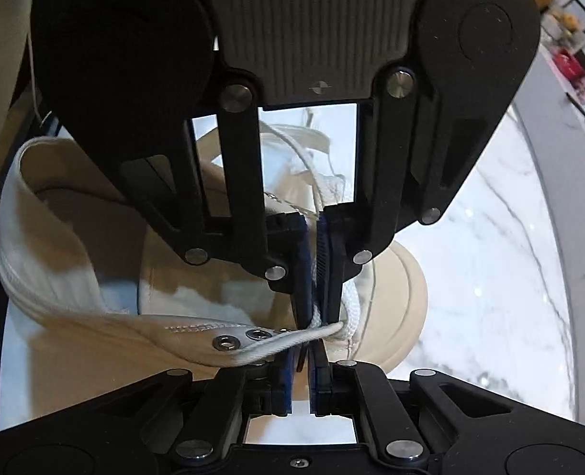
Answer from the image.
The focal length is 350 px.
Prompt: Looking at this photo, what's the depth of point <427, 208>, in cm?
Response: About 11.3 cm

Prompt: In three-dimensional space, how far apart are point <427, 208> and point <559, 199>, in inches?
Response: About 60.9 in

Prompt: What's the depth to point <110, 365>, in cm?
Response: About 16.7 cm

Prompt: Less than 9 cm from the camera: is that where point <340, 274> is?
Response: No

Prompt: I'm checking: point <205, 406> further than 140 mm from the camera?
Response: No

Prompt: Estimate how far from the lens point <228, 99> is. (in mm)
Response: About 76 mm

